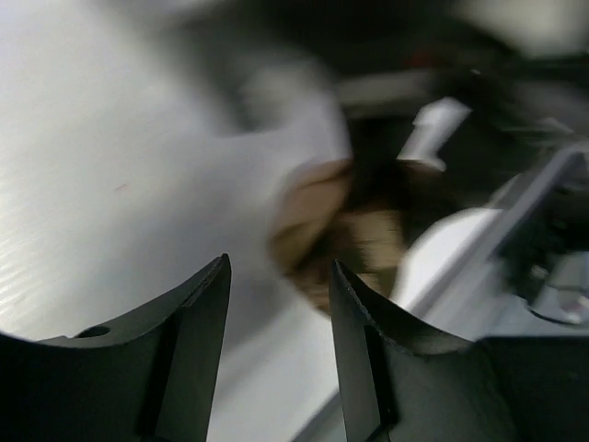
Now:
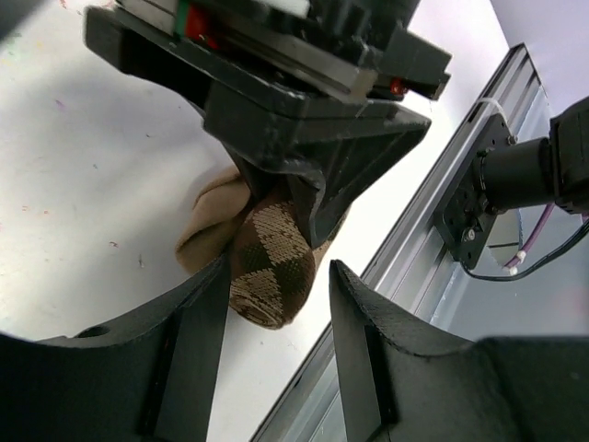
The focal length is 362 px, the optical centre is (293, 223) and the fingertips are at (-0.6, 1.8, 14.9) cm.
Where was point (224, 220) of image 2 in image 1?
[318, 218]
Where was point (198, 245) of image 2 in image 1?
[293, 239]
